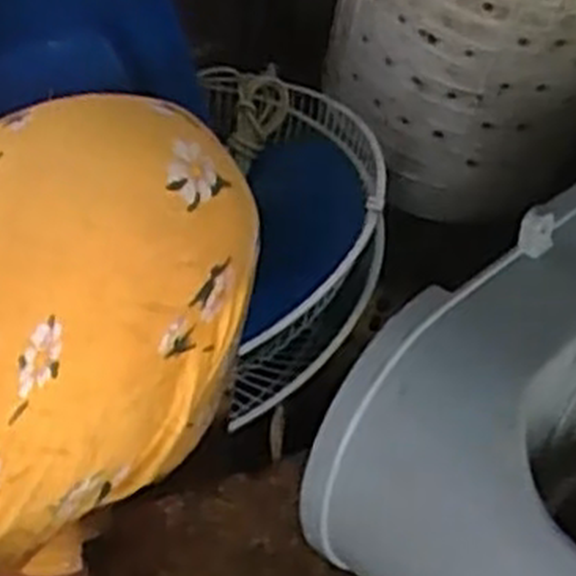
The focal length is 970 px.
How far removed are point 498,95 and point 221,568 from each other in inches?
19.48

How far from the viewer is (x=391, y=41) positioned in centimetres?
78.5

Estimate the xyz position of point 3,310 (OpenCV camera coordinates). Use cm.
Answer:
(-9.0, 0.7, 30.8)

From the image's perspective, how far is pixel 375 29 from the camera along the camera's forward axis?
0.794m

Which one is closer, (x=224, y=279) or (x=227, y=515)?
(x=224, y=279)

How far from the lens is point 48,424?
1.067ft

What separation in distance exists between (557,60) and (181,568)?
514mm

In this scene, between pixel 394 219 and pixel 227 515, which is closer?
pixel 227 515

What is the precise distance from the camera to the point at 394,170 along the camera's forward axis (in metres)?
0.889

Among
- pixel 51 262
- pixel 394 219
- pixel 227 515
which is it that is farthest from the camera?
pixel 394 219

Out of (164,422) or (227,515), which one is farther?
(227,515)

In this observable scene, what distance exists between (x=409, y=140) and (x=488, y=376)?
21.53 inches

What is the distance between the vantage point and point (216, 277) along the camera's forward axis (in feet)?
1.095

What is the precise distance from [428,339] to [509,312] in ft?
0.100

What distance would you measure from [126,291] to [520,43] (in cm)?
51.3

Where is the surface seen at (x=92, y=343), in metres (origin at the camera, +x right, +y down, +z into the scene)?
(-0.063, 0.018, 0.317)

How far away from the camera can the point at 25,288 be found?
0.308m

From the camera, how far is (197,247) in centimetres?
32.6

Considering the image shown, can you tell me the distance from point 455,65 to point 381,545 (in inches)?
20.38

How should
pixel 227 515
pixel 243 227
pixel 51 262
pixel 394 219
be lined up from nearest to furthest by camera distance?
1. pixel 51 262
2. pixel 243 227
3. pixel 227 515
4. pixel 394 219

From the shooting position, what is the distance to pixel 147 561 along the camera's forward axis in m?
0.411

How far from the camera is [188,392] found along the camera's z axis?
0.362m

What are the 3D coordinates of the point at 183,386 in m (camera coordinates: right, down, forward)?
(-0.038, 0.035, 0.359)
